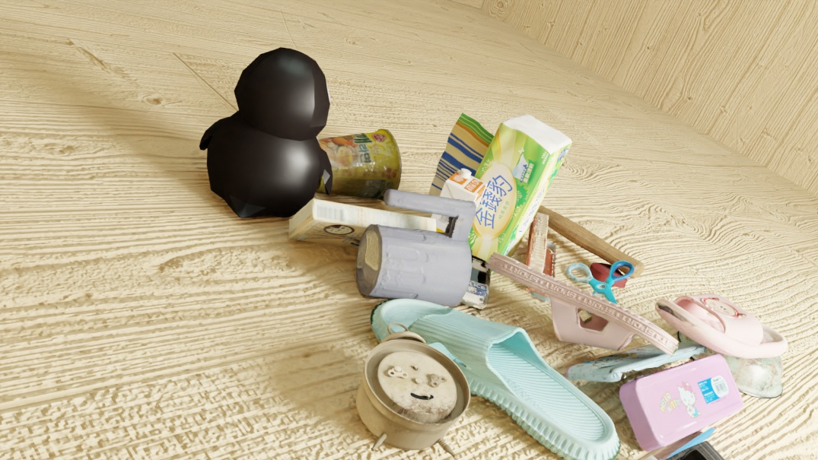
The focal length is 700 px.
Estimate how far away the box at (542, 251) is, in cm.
97.3
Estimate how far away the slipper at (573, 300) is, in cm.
80.8
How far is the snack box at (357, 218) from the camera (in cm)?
80.2
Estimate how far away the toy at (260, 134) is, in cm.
79.9
